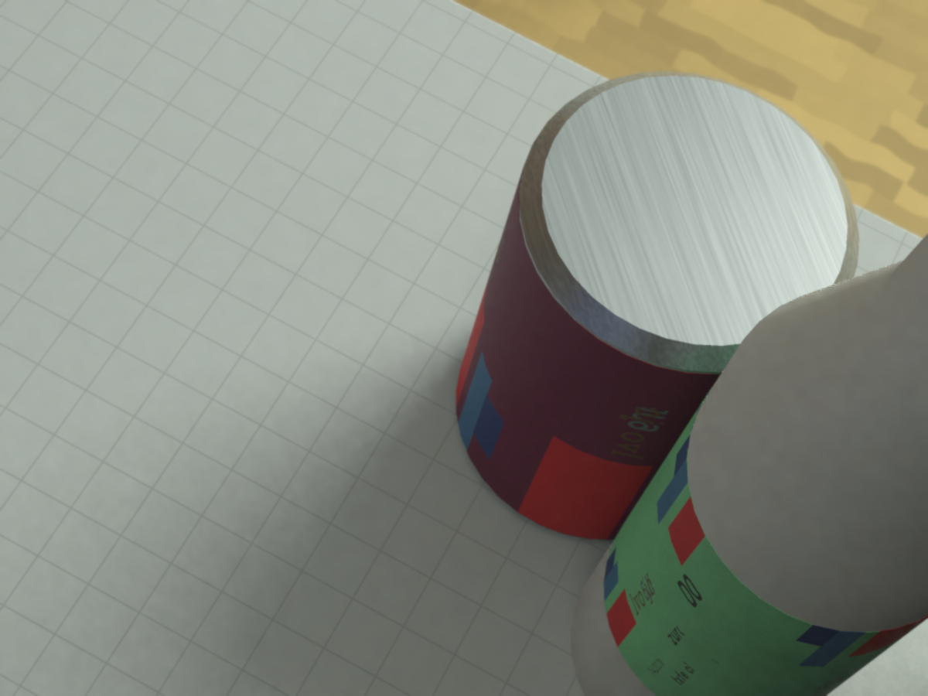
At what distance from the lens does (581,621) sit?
0.41 m

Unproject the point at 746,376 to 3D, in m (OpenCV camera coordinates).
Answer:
(0.050, 0.005, 0.291)

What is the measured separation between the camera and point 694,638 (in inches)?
13.23

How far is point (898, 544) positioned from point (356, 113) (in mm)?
249

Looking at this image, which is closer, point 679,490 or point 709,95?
point 679,490

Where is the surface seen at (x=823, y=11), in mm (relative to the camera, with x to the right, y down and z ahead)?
(289, -271, 1325)

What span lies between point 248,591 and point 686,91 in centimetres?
16.3

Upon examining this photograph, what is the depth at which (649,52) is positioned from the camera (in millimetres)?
1282

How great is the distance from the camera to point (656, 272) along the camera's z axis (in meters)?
0.34

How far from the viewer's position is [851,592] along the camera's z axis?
11.28 inches

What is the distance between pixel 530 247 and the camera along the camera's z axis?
34.1cm

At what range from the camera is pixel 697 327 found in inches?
13.15

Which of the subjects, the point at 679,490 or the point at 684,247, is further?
the point at 684,247

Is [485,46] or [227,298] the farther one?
[485,46]

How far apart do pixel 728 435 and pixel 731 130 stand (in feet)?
0.30

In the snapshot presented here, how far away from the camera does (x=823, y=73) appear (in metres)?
1.30

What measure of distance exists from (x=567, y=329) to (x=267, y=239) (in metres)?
0.14
